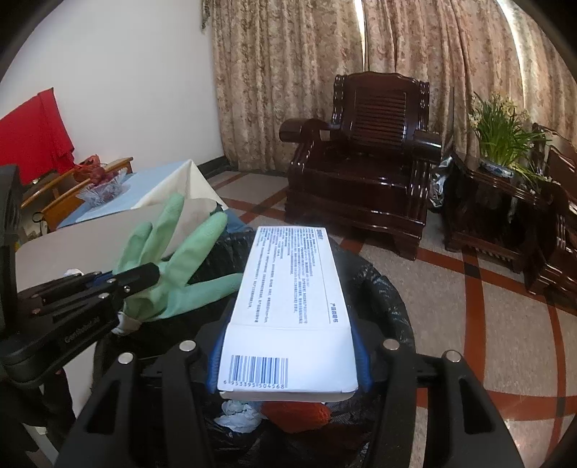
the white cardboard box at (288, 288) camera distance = 11.1 centimetres
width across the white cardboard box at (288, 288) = 5.3 centimetres
